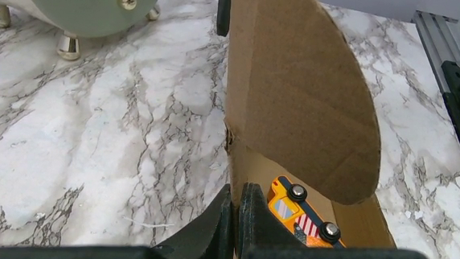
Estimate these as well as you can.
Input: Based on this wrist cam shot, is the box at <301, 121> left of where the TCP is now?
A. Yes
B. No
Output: B. No
